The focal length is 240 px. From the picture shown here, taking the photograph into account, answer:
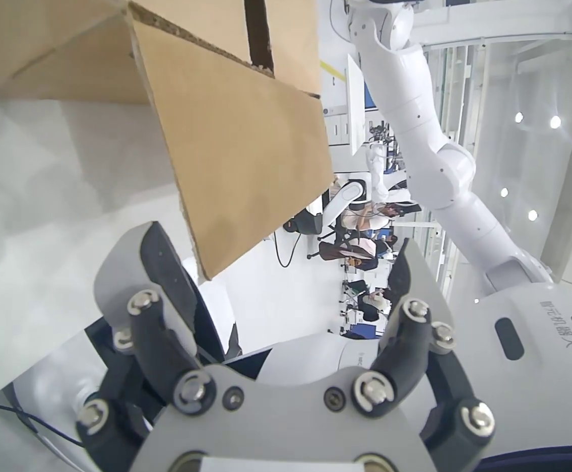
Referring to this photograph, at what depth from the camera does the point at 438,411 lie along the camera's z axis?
70mm

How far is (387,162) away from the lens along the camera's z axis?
188.5 centimetres

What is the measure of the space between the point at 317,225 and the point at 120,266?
206.1cm

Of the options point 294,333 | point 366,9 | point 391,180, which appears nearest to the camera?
point 366,9

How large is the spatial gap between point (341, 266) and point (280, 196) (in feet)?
15.712

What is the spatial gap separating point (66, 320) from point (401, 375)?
27.6 centimetres

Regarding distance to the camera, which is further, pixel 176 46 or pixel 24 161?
pixel 24 161

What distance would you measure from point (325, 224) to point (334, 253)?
31.40 inches

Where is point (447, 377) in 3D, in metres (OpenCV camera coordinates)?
(0.049, 0.044, 0.072)

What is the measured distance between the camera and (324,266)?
11.947ft

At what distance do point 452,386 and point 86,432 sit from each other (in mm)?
103

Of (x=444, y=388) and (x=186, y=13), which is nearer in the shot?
(x=444, y=388)

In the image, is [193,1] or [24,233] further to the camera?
[24,233]

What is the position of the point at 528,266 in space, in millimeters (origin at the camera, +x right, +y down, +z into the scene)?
(414, 53, 388)

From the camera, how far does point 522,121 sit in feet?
14.848

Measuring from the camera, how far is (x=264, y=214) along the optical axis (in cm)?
17.8

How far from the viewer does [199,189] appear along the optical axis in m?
0.121

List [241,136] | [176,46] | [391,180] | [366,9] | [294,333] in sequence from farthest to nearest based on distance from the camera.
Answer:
[294,333] > [391,180] > [366,9] > [241,136] > [176,46]

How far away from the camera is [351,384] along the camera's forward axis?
6.3 centimetres

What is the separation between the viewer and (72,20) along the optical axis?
0.309 ft

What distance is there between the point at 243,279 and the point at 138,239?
166.0cm

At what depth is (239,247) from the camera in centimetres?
15.0

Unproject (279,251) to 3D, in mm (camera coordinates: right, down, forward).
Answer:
(-56, 141, 2209)
